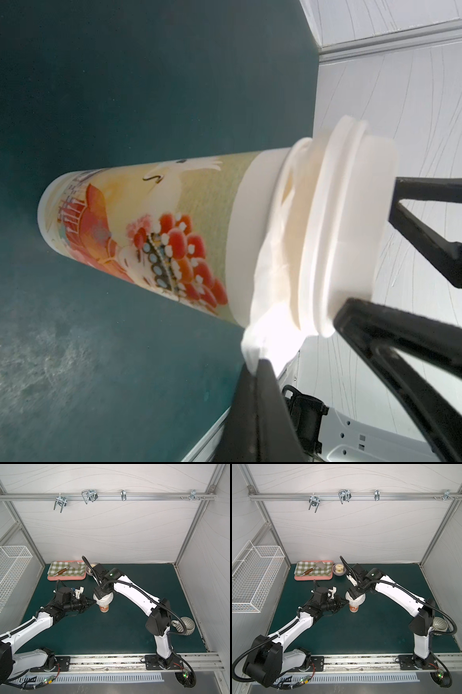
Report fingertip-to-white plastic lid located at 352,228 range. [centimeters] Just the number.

6.1

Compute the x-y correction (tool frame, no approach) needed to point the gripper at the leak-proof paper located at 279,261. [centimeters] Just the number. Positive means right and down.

0.7, -4.3

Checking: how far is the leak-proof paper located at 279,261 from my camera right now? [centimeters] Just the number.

8.2

